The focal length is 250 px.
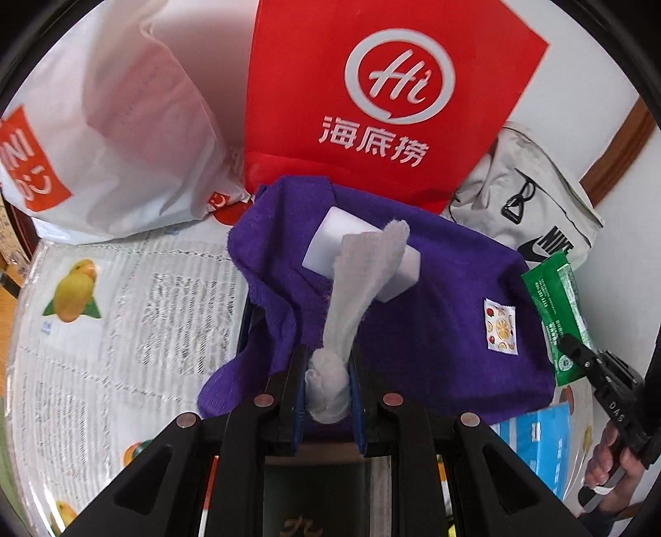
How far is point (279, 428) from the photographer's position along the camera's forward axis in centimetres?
6.8

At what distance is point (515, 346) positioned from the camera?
241 mm

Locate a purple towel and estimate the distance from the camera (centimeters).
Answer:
(434, 323), 22.5 centimeters

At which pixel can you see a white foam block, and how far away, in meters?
(330,231), 0.169 meters

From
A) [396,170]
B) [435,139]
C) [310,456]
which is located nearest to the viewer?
[310,456]

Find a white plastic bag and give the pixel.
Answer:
[107, 136]

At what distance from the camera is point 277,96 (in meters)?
0.15

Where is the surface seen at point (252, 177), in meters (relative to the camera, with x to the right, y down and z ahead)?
(-0.074, -0.110, 0.230)

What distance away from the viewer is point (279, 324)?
172 millimetres

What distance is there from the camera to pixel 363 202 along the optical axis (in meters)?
0.23

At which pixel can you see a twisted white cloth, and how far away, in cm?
[355,280], 9.5 cm

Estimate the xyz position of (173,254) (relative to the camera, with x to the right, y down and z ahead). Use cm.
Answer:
(-13.5, -2.9, 19.4)

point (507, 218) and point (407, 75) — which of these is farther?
point (507, 218)

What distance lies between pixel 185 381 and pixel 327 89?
0.786ft

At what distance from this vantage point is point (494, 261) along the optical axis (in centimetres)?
27.5

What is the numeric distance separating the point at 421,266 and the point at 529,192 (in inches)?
7.45

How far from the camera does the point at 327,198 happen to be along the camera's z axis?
0.727ft

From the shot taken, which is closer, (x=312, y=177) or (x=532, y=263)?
(x=312, y=177)

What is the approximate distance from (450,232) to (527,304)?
0.14 metres

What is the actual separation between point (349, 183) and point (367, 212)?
35 mm

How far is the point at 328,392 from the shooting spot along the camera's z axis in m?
0.10
